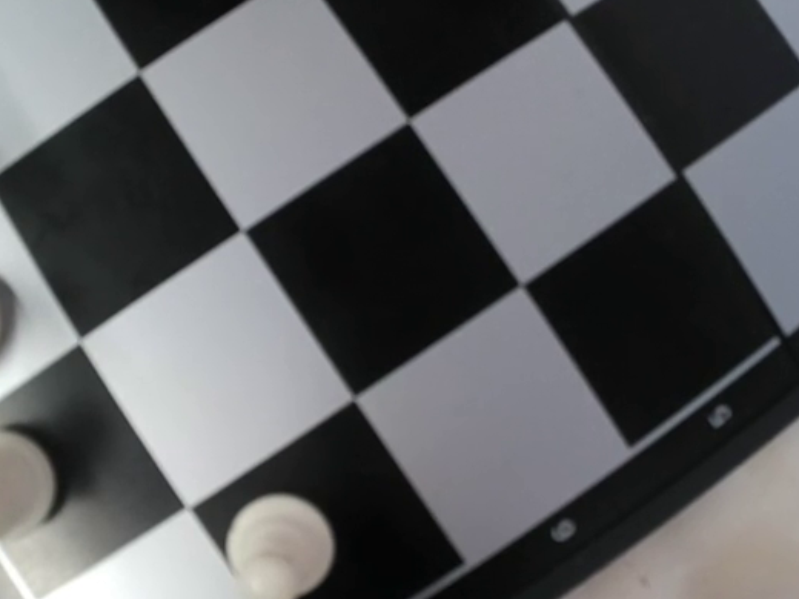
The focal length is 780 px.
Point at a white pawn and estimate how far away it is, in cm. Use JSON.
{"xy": [280, 538], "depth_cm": 11.3}
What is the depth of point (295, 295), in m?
0.121
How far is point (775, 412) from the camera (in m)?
0.119
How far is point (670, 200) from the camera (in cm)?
12.2
